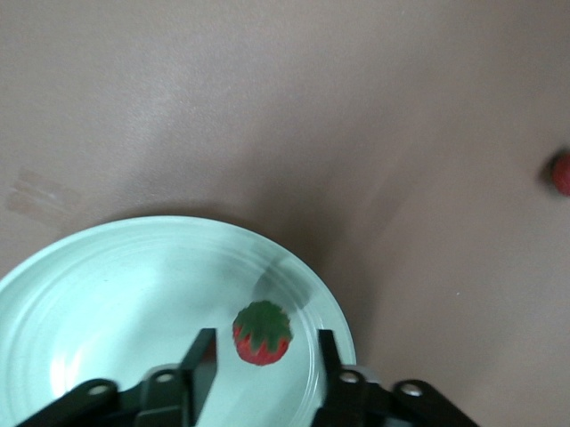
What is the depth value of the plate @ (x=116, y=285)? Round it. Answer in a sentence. The depth at the plate @ (x=116, y=285) is 18 cm.
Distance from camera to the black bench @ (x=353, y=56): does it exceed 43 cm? I don't see a black bench.
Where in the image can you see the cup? This photo doesn't show any cup.
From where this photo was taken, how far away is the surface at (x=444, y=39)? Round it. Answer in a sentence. In this image, the depth of the surface at (x=444, y=39) is roughly 20 cm.
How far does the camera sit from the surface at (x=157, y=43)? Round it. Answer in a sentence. The surface at (x=157, y=43) is at a depth of 17 cm.
